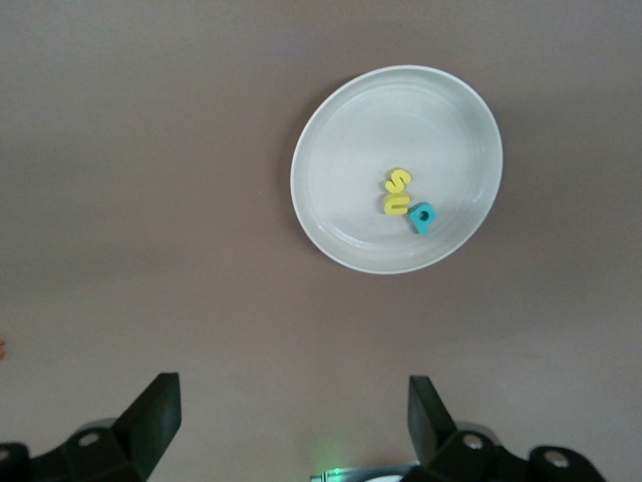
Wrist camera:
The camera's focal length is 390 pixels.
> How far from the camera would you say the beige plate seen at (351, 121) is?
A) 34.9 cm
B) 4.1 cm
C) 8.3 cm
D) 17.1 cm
A
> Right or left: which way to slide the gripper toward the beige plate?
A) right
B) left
A
